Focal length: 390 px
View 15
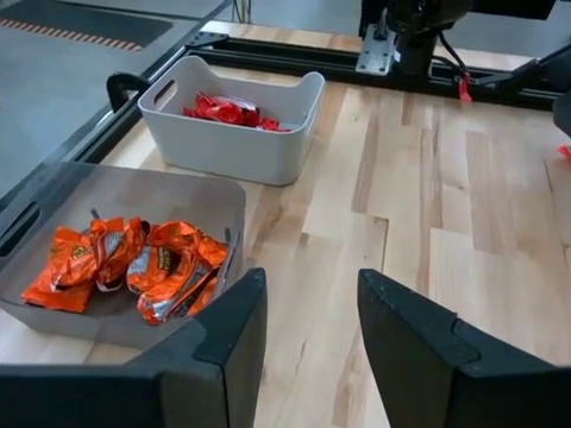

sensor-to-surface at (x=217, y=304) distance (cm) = 8
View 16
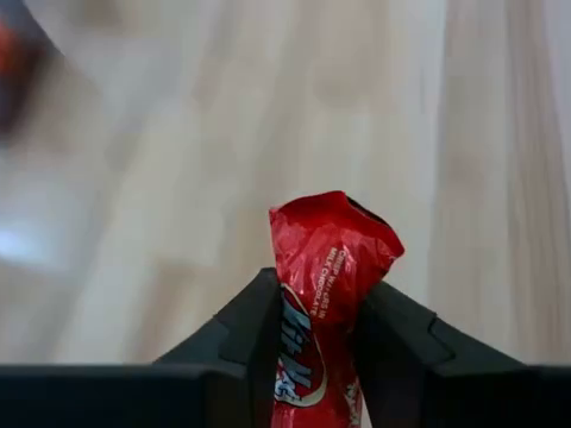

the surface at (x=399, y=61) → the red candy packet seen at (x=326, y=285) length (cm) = 25
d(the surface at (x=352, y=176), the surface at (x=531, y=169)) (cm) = 11
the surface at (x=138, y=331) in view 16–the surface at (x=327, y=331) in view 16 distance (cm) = 19
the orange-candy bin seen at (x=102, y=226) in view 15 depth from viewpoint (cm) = 33
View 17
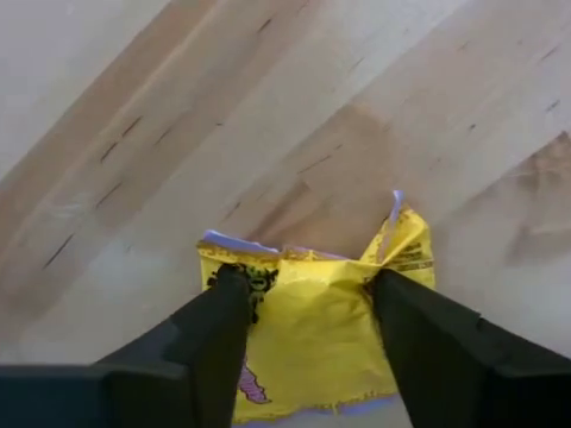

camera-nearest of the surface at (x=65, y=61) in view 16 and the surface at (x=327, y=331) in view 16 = surface at (x=327, y=331) in view 16
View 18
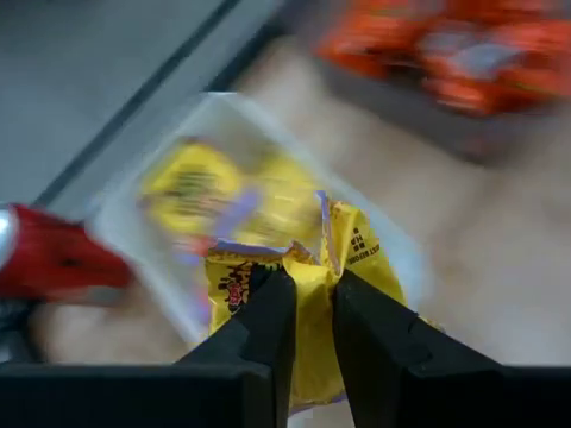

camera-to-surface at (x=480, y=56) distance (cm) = 24
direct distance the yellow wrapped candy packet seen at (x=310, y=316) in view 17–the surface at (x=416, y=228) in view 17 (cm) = 4
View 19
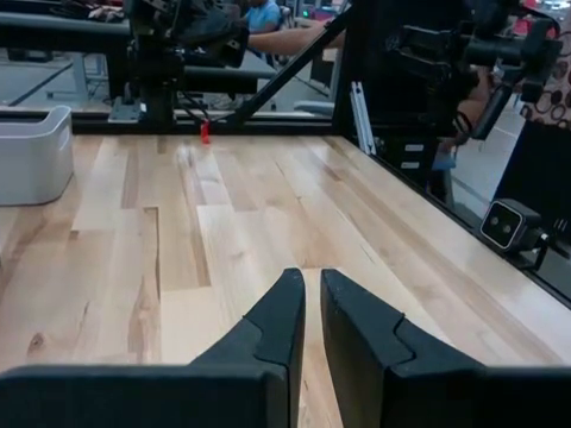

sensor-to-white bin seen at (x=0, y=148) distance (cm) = 38
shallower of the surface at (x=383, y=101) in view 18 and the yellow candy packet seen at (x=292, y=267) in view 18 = yellow candy packet seen at (x=292, y=267) in view 18
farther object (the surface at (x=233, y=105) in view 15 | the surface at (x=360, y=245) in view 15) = surface at (x=233, y=105) in view 15
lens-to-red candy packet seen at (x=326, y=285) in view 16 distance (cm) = 9
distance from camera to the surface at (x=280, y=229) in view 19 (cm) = 44
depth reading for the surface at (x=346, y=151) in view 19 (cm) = 70
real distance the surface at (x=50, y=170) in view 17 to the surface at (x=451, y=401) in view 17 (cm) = 11
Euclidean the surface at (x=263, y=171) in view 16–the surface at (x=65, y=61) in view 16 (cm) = 23
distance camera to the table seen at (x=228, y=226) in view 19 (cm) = 43
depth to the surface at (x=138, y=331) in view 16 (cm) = 24
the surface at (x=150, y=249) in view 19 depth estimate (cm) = 37
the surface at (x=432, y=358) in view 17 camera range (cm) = 7
